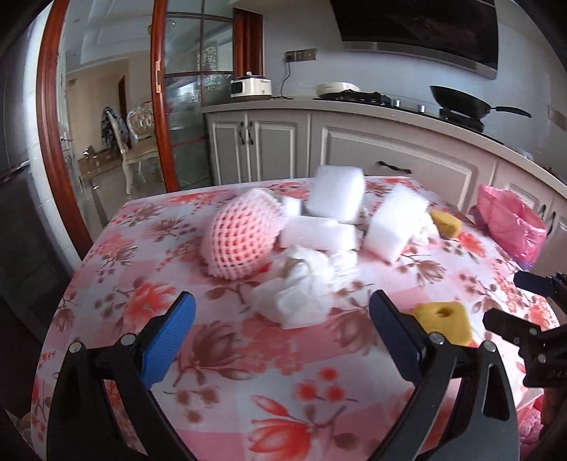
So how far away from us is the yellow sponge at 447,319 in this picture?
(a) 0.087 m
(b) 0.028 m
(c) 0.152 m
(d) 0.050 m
c
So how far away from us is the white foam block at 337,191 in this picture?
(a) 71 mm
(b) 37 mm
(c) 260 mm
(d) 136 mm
c
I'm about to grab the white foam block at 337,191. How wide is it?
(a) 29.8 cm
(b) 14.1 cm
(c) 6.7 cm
c
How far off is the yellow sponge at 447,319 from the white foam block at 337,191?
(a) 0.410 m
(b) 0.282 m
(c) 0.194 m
c
